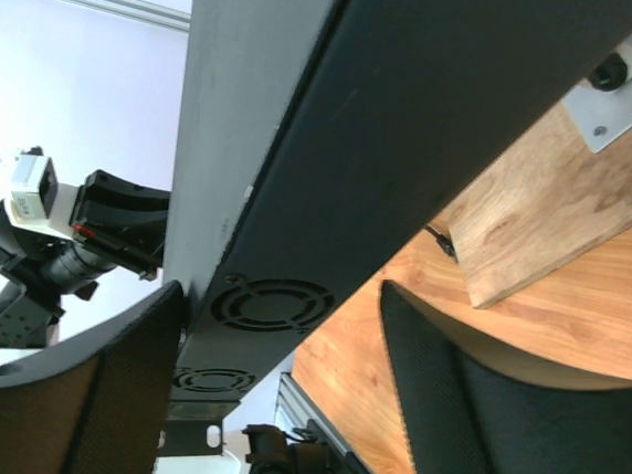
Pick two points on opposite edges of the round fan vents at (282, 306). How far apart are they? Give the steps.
Physical size ≈ 3.7 cm
Edges: (214, 301), (331, 310)
Apparent size = √((331 − 214)² + (310 − 301)²) = 117 px
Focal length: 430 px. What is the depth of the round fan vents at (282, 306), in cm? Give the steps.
Distance from the camera = focal length × physical size / apparent size = 430 × 3.7 / 117 = 13.6 cm
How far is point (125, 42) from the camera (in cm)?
86.8
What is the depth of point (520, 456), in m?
0.06
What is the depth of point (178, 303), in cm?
14.2
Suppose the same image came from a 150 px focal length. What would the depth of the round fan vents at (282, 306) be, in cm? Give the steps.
Distance from the camera = focal length × physical size / apparent size = 150 × 3.7 / 117 = 4.7 cm
